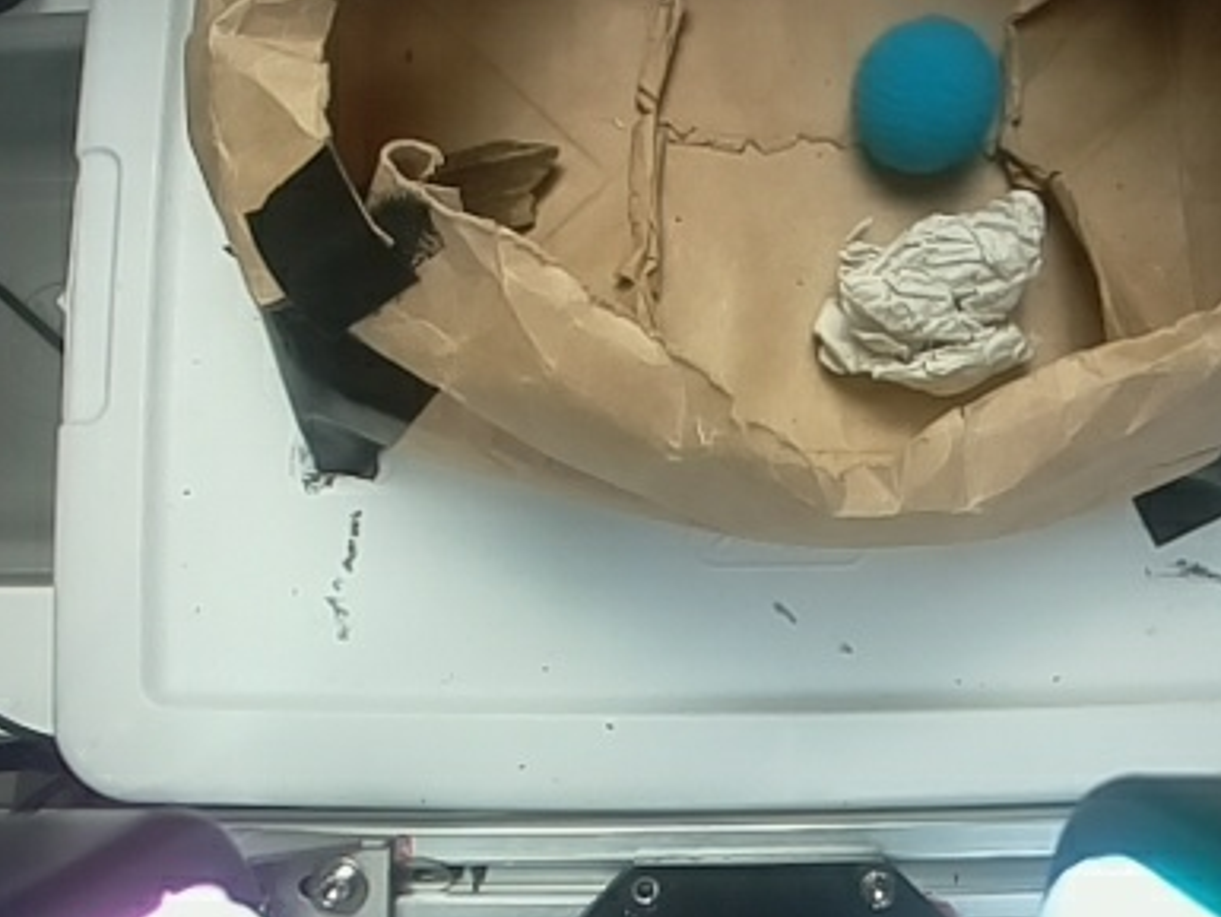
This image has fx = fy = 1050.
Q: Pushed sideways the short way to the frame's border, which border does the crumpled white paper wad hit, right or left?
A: Right
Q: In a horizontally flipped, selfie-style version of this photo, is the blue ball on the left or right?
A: Left
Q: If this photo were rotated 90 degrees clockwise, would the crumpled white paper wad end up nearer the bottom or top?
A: Bottom
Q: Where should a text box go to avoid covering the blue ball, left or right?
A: Left
